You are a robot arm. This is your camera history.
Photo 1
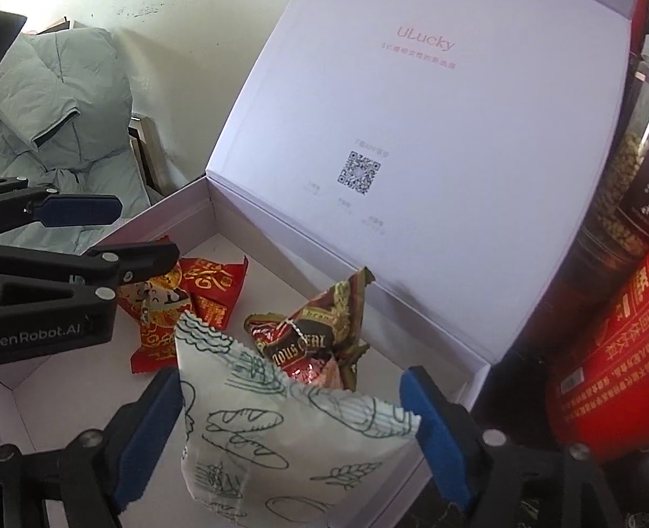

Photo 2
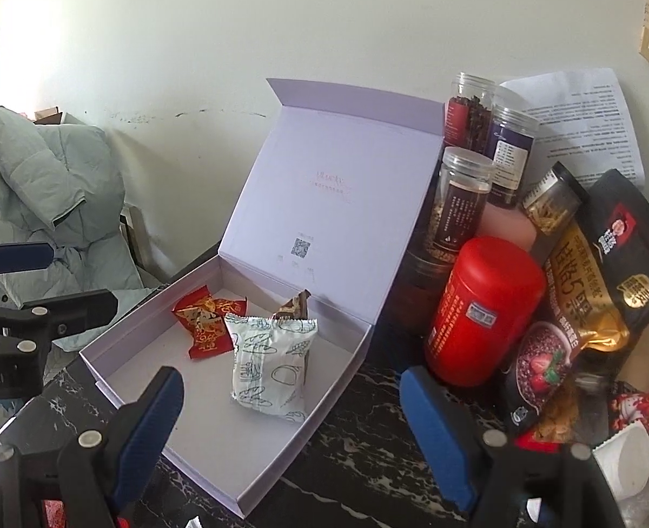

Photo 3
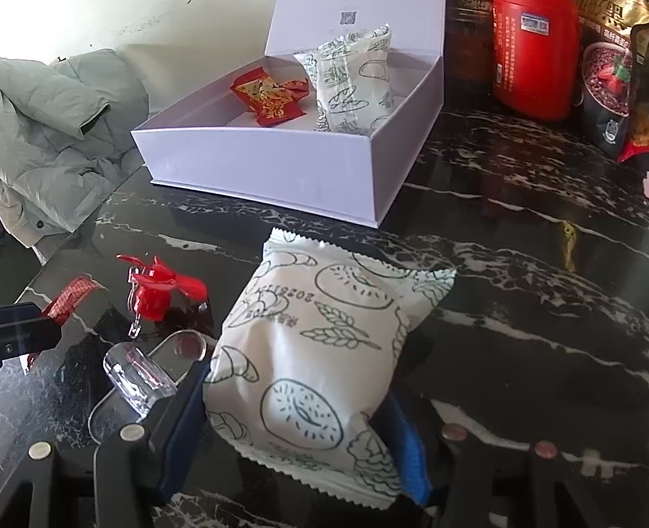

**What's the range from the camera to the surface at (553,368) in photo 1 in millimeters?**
about 183 mm

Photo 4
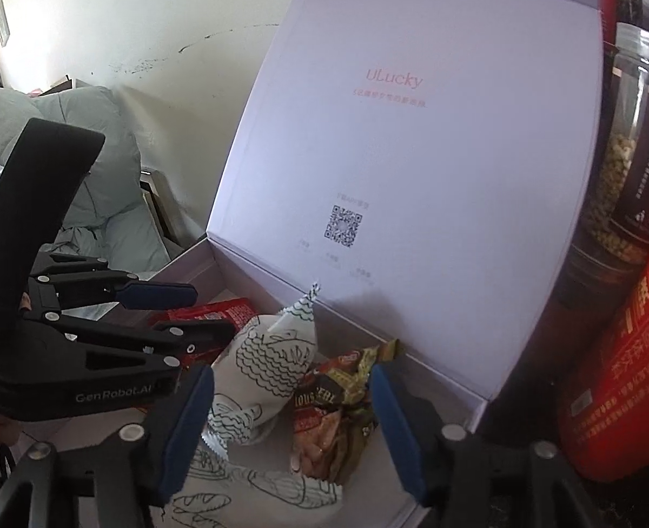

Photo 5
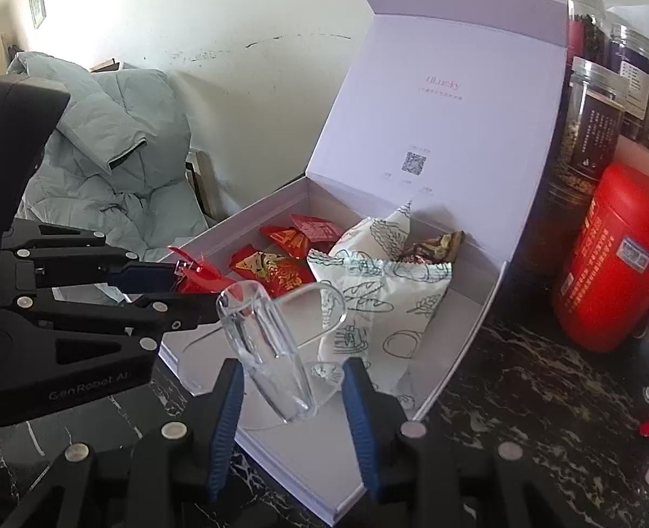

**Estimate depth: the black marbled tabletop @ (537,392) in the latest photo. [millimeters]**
about 215 mm

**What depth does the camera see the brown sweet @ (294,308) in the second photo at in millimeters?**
about 344 mm

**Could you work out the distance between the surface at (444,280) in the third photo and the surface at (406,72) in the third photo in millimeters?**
about 284 mm

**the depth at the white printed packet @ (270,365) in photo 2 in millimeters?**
about 278 mm

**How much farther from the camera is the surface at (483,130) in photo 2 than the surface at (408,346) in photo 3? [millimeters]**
222 mm

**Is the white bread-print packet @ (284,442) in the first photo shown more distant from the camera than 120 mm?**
no

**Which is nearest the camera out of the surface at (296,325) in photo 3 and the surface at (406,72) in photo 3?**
the surface at (296,325) in photo 3

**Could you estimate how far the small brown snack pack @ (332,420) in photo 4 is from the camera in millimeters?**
about 140 mm

